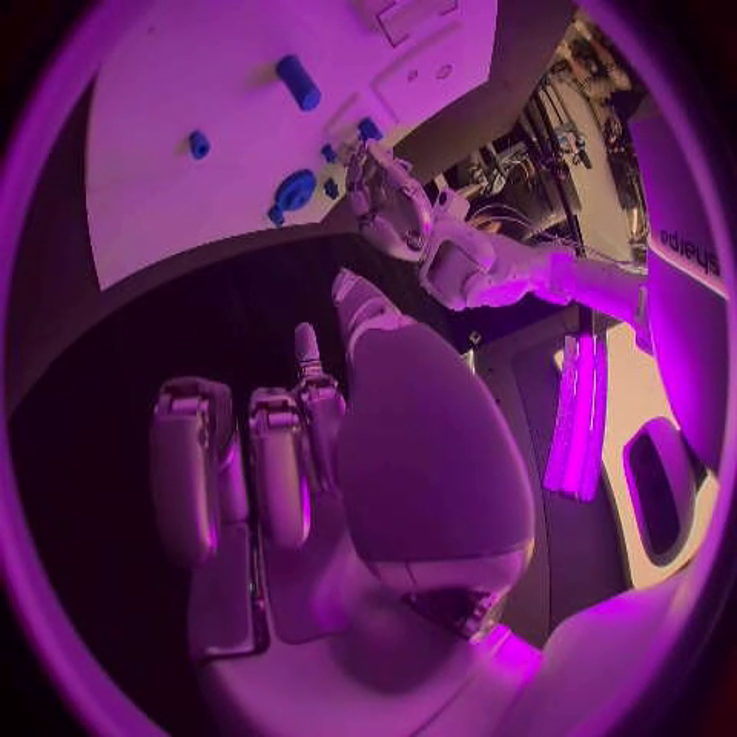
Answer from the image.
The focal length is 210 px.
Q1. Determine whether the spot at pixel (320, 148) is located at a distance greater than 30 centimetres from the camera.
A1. No.

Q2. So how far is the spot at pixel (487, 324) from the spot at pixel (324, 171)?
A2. About 255.8 centimetres.

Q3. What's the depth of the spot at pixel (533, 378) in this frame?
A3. About 161.6 centimetres.

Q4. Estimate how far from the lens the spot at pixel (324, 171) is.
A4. About 24.8 centimetres.

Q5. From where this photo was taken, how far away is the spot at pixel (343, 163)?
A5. About 24.1 centimetres.

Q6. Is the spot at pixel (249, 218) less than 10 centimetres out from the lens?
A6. No.

